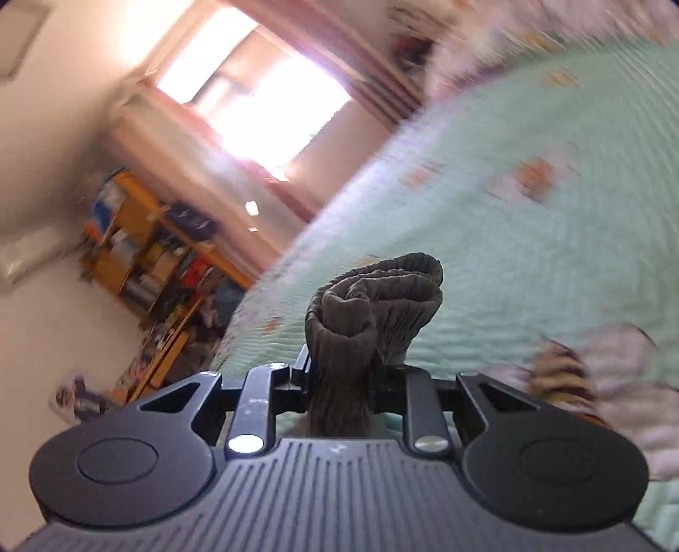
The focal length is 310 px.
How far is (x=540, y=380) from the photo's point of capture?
0.535 feet

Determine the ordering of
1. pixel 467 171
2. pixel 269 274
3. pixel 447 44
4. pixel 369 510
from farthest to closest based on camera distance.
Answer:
pixel 269 274 > pixel 447 44 > pixel 467 171 > pixel 369 510

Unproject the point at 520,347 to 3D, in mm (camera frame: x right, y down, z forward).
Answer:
(127, 51, 195)

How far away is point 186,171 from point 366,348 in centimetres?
269.6

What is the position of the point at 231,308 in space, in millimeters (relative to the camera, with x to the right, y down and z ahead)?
(-896, 268, 2480)

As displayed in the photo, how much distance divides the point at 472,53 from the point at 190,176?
7.379 ft

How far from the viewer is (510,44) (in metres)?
0.632

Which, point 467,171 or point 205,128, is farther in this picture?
point 205,128

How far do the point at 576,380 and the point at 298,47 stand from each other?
2675 millimetres

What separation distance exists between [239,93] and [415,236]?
10.142 ft

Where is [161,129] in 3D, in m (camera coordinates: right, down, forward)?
(-1.529, -1.251, 2.189)

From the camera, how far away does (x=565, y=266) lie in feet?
0.656

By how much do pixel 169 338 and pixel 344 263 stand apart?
190.8 cm

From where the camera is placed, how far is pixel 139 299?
2.433m

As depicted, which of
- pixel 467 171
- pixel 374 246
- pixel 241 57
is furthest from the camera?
pixel 241 57

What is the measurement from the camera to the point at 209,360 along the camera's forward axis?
2280 mm

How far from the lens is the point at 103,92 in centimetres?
176.6

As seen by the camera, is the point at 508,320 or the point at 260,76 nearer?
the point at 508,320

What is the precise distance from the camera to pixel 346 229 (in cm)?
88.2

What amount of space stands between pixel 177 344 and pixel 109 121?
2156 mm

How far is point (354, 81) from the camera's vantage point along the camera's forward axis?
2129mm

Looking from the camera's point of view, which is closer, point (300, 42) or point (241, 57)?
point (300, 42)

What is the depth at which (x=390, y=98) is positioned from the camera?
2.167 meters
